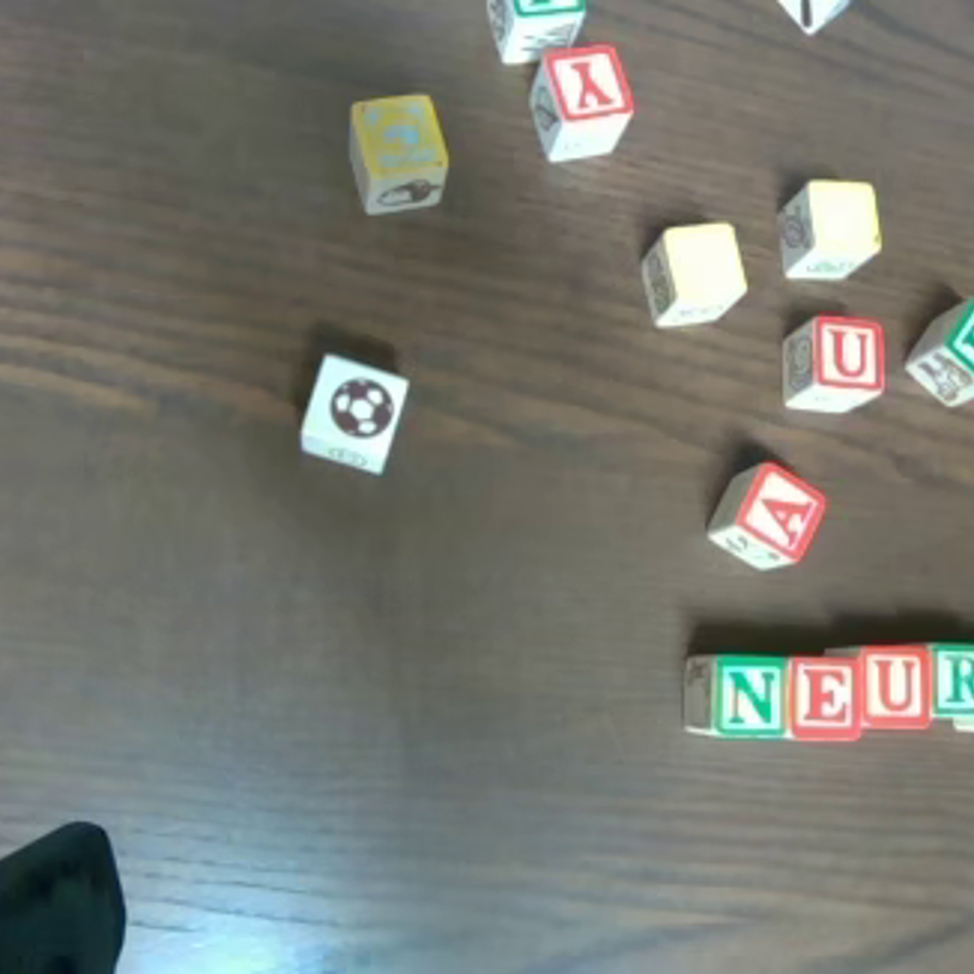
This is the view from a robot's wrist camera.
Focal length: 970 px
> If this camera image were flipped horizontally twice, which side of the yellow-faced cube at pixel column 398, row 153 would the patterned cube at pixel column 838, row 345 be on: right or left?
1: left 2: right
2
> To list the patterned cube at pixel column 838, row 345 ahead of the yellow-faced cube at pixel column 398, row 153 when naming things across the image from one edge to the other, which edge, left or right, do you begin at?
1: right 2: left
1
